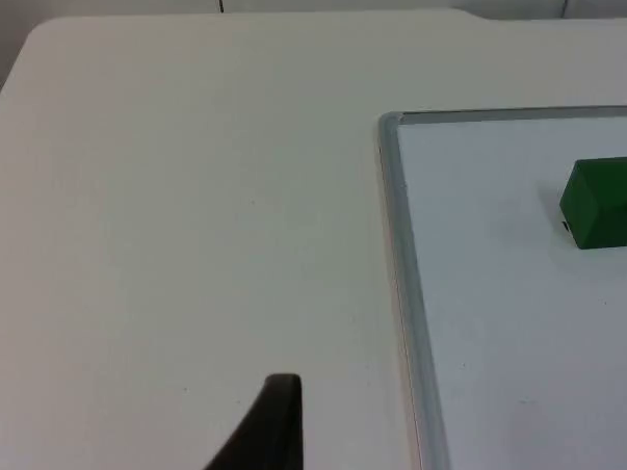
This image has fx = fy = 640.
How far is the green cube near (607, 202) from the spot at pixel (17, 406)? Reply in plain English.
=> It comes to 0.419 m.
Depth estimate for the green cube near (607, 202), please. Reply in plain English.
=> Roughly 0.452 m from the viewpoint.
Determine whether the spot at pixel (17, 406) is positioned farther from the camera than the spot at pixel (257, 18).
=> No
